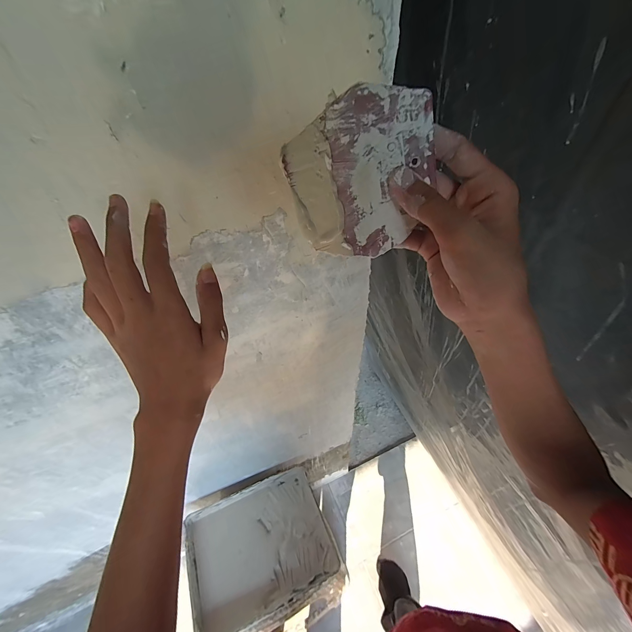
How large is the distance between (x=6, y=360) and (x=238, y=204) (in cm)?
32.7

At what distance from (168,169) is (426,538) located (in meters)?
1.475

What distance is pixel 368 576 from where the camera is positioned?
1044mm

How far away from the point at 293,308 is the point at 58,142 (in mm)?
318

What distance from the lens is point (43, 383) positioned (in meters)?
0.374

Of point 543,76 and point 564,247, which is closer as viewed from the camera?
point 543,76

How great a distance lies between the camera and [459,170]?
0.187 meters

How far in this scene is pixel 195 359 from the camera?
0.741 ft

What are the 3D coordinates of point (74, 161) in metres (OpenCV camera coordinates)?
(-0.207, -0.132, 0.245)

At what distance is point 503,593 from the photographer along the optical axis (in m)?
1.000

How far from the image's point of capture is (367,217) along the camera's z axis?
201 mm

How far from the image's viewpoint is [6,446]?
0.410m

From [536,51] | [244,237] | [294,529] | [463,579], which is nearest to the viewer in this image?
[536,51]

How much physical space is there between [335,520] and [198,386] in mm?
1239

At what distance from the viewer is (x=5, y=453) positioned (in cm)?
41.8

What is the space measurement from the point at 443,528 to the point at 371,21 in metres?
1.515

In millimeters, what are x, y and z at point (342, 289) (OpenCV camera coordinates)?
(44, -44, 480)

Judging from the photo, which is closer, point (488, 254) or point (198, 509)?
point (488, 254)

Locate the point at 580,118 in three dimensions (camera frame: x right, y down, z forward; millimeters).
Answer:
(201, -150, 217)

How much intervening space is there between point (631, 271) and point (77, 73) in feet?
1.478

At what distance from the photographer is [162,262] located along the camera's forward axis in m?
0.205

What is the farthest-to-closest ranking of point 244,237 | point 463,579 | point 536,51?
point 463,579, point 244,237, point 536,51

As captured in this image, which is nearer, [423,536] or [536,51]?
[536,51]
